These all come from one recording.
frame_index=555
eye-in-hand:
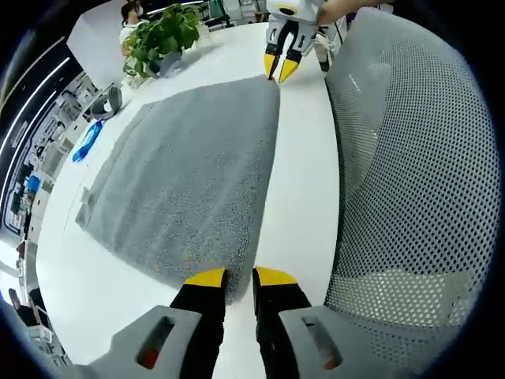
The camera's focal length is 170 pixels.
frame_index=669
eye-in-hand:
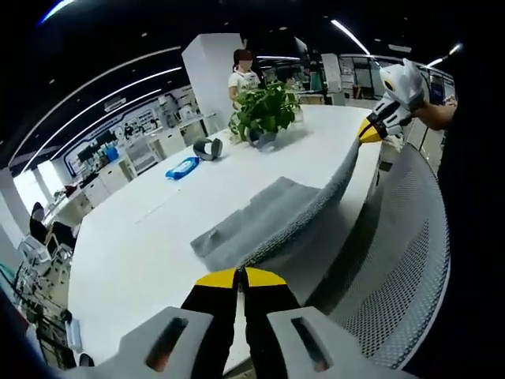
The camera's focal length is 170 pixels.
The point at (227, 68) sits 2.827 metres from the camera.
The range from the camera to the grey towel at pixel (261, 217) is 0.411 metres.
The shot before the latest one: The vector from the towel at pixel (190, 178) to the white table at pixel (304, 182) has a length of 0.130 metres.
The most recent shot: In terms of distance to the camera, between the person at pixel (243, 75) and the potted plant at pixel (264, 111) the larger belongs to the person.
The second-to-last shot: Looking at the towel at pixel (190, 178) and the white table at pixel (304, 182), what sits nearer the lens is the white table.
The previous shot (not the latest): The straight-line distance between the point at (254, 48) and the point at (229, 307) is 0.656 metres.
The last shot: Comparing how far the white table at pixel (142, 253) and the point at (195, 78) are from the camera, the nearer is the white table at pixel (142, 253).
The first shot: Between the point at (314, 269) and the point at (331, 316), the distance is 0.079 metres.
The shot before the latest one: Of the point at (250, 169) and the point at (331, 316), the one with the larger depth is the point at (250, 169).
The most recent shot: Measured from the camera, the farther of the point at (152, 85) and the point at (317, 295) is the point at (152, 85).
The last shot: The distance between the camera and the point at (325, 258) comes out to 0.276 metres.
